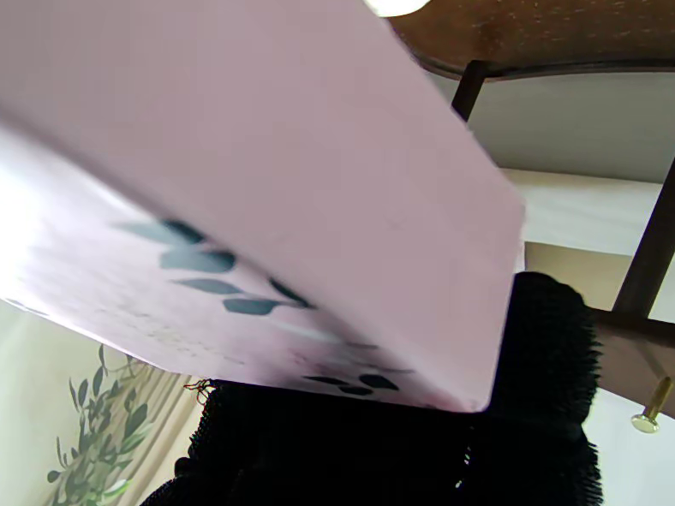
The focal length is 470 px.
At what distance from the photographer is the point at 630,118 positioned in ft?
1.229

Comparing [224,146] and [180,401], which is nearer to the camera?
[224,146]

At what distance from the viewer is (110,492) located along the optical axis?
2.141 ft

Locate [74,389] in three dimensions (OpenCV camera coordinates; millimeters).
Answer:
(-475, 247, 768)

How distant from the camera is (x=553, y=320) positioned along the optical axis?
0.340 feet

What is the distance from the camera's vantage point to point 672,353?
21.7 cm

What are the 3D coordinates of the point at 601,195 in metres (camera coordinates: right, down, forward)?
(0.236, -0.050, 0.474)

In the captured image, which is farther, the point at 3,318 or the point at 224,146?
the point at 3,318

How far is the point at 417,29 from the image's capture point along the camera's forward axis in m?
0.336

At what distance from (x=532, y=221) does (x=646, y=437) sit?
0.205 metres

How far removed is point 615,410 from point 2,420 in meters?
0.937

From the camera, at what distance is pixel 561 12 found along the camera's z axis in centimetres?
28.2

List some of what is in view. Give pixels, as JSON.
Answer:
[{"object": "box", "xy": [204, 170]}]

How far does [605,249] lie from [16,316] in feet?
3.126

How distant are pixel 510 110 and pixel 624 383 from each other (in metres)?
0.249

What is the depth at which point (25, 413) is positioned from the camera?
0.767 meters

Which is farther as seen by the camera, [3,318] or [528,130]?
[3,318]

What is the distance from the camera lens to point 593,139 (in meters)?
0.423
